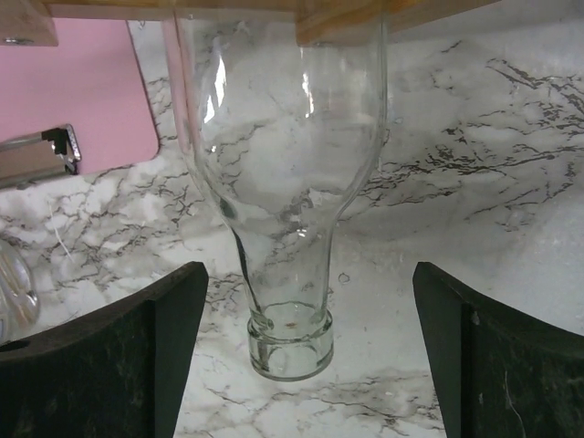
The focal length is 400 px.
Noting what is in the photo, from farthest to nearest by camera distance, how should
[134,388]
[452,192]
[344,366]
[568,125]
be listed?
[344,366], [452,192], [568,125], [134,388]

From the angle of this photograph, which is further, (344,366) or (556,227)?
(344,366)

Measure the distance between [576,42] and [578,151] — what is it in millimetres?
39

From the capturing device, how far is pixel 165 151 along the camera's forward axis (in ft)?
0.73

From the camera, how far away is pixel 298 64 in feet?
0.54

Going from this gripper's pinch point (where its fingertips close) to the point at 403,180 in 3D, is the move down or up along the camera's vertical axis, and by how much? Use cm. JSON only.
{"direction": "up", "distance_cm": 3.7}

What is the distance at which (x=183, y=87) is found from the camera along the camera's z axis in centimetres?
20.5

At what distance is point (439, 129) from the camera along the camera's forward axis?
0.529 feet

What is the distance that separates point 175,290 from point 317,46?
0.358ft

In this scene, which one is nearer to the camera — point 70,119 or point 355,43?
point 355,43

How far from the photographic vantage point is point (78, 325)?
9.0 cm

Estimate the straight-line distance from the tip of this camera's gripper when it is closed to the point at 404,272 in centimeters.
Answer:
5.9

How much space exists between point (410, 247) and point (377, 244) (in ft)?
0.05

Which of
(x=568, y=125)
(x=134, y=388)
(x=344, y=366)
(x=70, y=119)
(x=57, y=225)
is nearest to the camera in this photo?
(x=134, y=388)

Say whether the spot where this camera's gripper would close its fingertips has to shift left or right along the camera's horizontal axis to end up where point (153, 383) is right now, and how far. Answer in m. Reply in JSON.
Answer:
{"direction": "left", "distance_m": 0.043}

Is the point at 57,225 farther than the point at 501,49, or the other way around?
the point at 57,225

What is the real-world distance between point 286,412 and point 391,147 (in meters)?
0.17

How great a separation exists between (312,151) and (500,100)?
3.11 inches

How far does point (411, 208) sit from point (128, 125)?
0.525 feet

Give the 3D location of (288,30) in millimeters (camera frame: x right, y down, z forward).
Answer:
(-1, -76, 161)

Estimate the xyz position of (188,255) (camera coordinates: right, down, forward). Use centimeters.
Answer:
(-6.0, 2.1, 23.6)

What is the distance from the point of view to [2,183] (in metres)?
0.28

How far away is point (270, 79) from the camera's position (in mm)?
171

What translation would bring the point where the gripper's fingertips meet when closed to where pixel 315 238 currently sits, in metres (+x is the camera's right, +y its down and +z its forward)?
(0.004, -0.010, 0.045)

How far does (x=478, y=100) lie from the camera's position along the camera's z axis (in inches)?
5.99

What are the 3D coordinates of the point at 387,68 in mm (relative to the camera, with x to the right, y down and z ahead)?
(40, -63, 163)

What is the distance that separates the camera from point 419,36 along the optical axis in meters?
0.15
